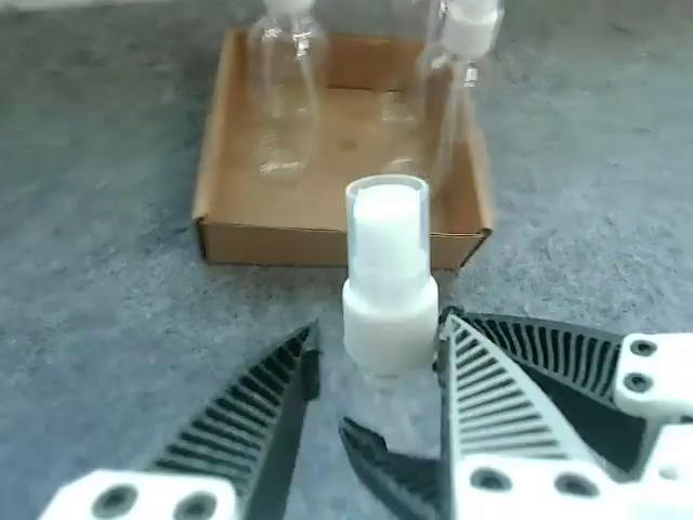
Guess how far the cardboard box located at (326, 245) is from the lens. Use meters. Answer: 0.244 meters or so.
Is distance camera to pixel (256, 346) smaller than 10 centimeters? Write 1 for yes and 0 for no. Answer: 0
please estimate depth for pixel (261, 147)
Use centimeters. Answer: Roughly 28.4 centimeters.
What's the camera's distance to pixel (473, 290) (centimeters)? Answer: It's 25.5 centimeters away.
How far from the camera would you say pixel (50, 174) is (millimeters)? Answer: Its depth is about 260 millimeters.
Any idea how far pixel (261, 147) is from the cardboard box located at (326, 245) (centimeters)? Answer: It's about 8.0 centimeters.
